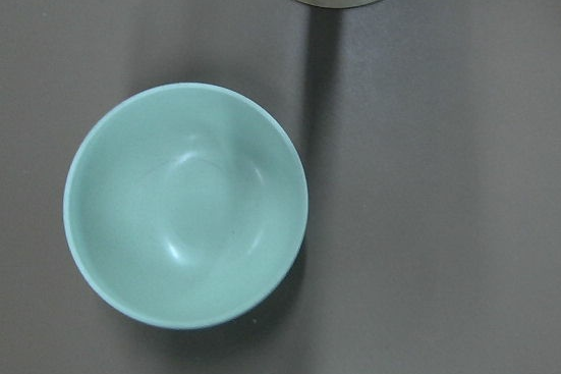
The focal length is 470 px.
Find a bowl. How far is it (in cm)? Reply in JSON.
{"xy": [186, 193], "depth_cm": 31.1}
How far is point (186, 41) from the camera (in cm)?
33.1
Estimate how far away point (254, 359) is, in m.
0.302
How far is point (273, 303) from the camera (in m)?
0.307
